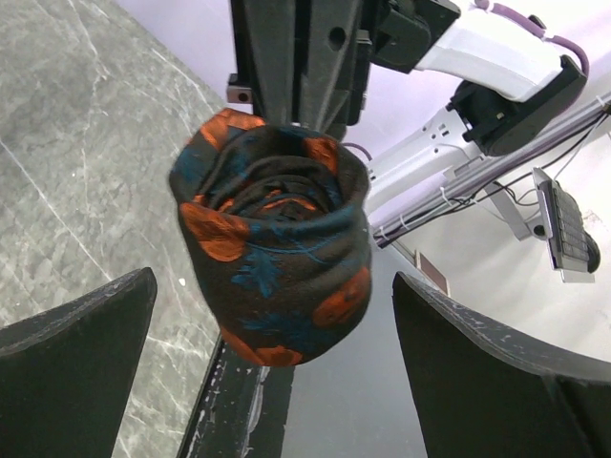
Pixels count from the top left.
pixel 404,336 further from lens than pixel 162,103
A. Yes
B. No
B
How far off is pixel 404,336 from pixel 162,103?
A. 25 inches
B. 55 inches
A
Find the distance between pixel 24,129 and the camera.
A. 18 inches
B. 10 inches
A
